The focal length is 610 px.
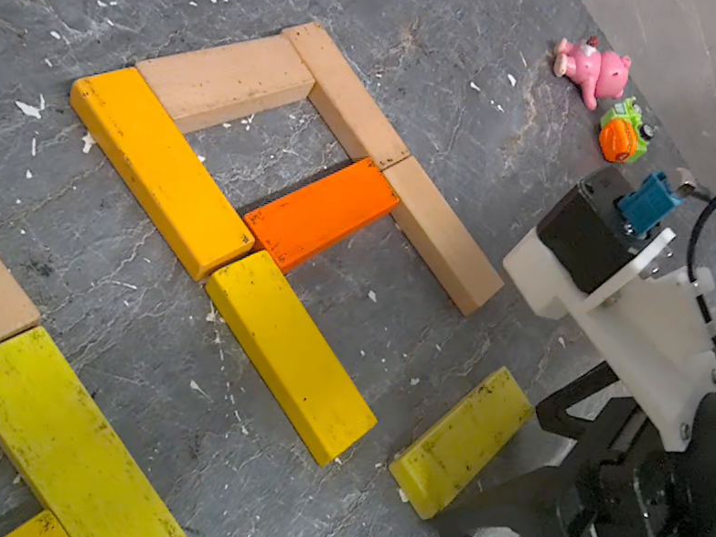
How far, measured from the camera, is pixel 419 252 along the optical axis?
0.347m

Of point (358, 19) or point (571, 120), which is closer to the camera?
point (358, 19)

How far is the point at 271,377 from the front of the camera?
26.6cm

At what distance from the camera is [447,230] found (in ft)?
1.150

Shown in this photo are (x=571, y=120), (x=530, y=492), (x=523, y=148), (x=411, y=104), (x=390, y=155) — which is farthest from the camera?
(x=571, y=120)

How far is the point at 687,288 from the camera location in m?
0.211

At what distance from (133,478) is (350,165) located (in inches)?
7.92

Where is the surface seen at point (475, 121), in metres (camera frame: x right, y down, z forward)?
(0.084, -0.093, 0.435)

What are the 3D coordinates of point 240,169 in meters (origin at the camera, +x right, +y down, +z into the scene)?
(-0.056, -0.043, 0.321)

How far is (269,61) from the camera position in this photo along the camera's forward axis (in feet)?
1.125

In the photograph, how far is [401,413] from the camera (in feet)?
0.979

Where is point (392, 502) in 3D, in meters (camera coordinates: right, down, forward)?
(0.017, 0.102, 0.273)

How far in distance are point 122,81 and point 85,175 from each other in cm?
4.3

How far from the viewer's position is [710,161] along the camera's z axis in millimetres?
627

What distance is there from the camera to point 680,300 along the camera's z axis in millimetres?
211

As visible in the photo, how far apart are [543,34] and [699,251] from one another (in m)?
0.222

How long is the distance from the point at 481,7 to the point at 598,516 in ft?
1.338

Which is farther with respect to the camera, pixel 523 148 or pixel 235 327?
pixel 523 148

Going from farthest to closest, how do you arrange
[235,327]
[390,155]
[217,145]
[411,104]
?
1. [411,104]
2. [390,155]
3. [217,145]
4. [235,327]

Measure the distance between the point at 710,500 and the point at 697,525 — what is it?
14 millimetres

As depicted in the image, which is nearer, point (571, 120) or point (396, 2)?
point (396, 2)

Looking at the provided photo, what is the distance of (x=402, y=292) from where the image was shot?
1.096ft

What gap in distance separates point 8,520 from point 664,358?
0.232 meters
